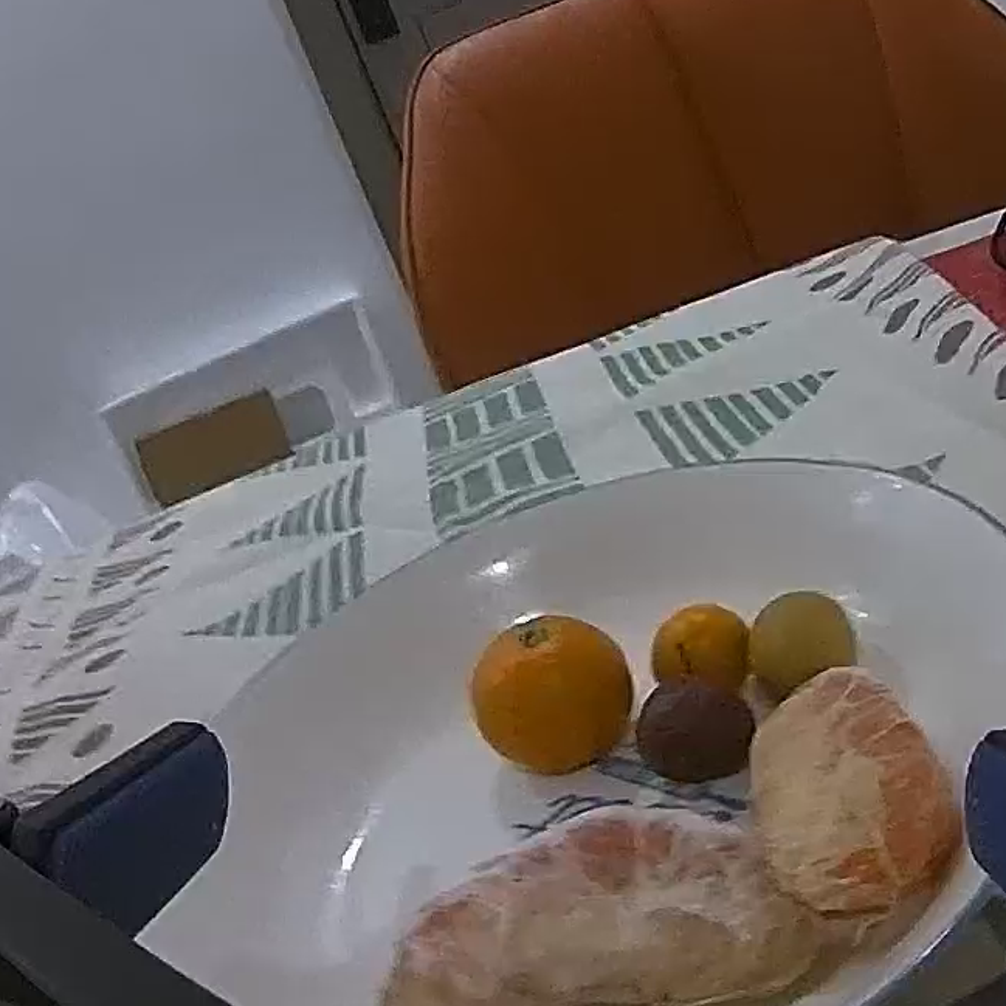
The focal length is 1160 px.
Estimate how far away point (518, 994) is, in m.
0.203
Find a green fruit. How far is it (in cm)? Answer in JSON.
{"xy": [802, 634], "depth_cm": 25.6}
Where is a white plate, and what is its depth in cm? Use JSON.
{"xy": [371, 794], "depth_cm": 28.2}
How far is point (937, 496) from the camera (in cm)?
26.0
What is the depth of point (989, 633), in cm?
22.2
